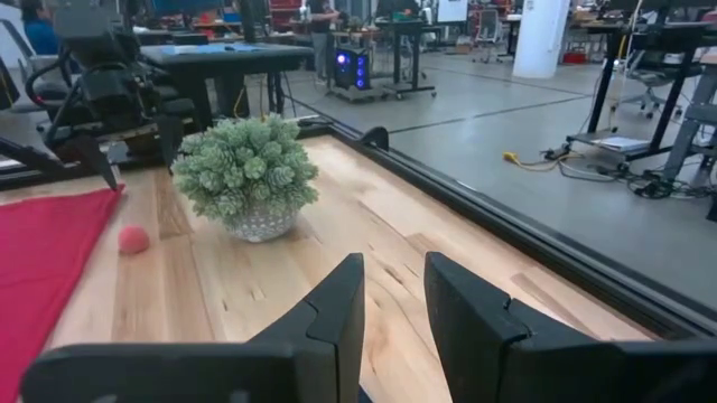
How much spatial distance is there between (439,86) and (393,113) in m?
1.382

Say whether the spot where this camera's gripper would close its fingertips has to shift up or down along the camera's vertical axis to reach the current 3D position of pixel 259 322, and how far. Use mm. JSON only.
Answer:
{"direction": "down", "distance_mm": 88}

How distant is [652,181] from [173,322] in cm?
296.3

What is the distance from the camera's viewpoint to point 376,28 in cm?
450.2

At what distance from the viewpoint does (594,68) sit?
543.3cm

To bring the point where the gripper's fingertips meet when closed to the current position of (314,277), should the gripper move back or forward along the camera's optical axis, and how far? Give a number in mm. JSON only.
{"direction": "forward", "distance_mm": 265}

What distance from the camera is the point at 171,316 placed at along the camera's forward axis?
32.7cm

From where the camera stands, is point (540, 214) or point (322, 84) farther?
point (322, 84)

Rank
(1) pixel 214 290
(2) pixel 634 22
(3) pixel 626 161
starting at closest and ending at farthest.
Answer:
(1) pixel 214 290 < (2) pixel 634 22 < (3) pixel 626 161

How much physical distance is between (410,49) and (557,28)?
196.7 cm

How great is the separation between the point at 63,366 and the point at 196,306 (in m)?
0.337

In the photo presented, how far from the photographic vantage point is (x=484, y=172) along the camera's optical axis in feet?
8.756

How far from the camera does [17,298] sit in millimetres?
348

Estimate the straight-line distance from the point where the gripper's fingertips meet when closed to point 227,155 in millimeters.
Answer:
292

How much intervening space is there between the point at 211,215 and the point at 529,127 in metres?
3.830

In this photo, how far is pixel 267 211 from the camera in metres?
0.389

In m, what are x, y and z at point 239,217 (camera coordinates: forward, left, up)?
(0.380, 0.126, -0.016)

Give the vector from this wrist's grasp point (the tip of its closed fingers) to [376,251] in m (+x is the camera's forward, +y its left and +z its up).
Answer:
(0.305, -0.010, -0.037)

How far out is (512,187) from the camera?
2439 mm

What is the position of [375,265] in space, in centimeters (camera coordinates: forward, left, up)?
(39.1, -1.8, -6.8)

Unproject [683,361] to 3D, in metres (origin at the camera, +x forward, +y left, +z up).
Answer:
(0.035, -0.031, -0.015)

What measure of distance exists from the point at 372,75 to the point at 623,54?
3032mm

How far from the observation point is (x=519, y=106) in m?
4.254

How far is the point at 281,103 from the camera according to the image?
1537 millimetres

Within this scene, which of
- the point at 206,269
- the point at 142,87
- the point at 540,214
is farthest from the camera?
the point at 540,214

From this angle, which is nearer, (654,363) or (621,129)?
(654,363)

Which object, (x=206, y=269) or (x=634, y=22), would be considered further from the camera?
(x=634, y=22)
